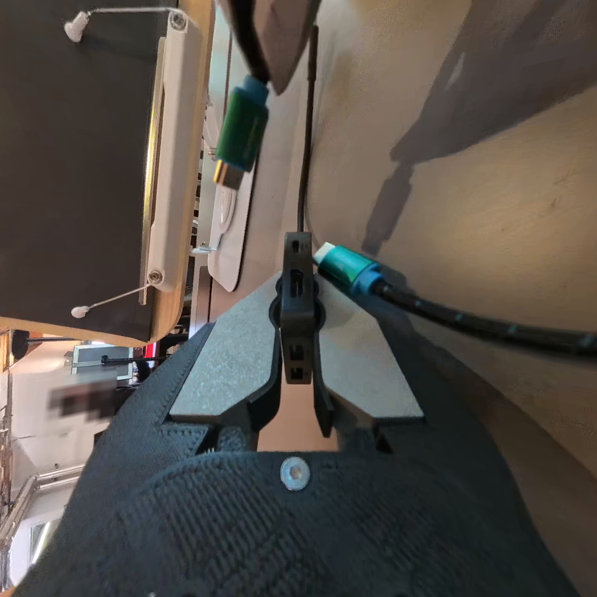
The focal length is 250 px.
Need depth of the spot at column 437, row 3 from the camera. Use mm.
111 millimetres, roughly.
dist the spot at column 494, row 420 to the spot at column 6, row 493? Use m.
It comes to 7.830 metres.
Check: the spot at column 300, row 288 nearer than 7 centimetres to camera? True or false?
False
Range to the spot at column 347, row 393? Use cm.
About 6.9 centimetres from the camera.
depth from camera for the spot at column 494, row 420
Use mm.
About 85 millimetres from the camera.
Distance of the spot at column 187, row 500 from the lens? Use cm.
Approximately 4.6 centimetres.
